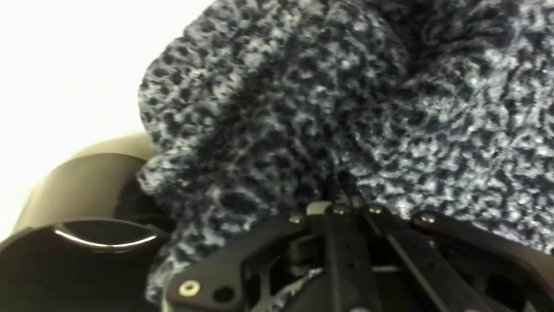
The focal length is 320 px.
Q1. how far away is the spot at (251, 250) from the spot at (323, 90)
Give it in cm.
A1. 10 cm

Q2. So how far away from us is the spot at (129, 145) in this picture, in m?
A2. 0.25 m

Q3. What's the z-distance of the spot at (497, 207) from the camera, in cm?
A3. 20 cm

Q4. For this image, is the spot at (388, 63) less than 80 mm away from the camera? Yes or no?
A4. no

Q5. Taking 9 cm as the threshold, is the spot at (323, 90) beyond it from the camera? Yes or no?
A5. yes

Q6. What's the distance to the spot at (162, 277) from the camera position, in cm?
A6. 15 cm

